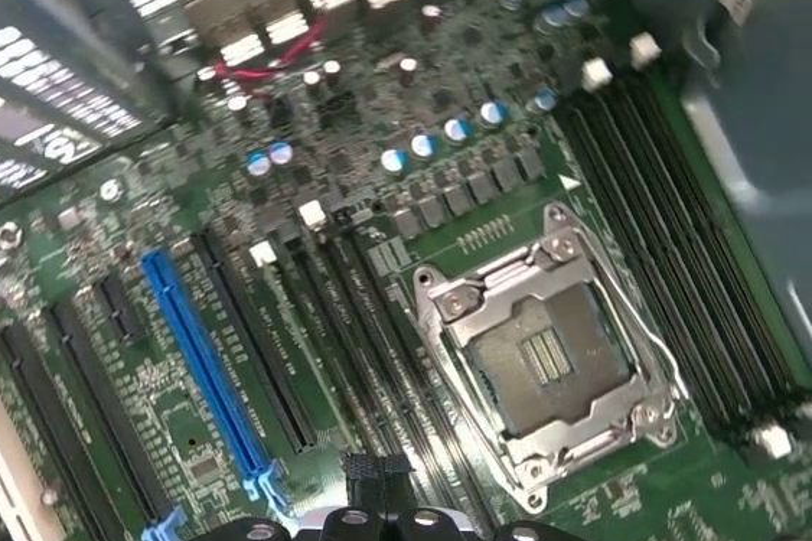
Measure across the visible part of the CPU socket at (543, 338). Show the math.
True size ≈ 8.3 cm
Opposite edges: (501, 257), (603, 454)
Size in pixels = √((603 - 501)² + (454 - 257)²) = 222 px
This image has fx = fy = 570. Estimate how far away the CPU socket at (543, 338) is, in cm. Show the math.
Depth = focal length × true size / size in pixels = 570 × 8.3 / 222 = 21.3 cm
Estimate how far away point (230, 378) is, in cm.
21.4
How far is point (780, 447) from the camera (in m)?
0.199
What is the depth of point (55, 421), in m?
0.206
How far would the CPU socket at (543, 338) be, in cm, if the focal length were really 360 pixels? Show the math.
Depth = focal length × true size / size in pixels = 360 × 8.3 / 222 = 13.5 cm
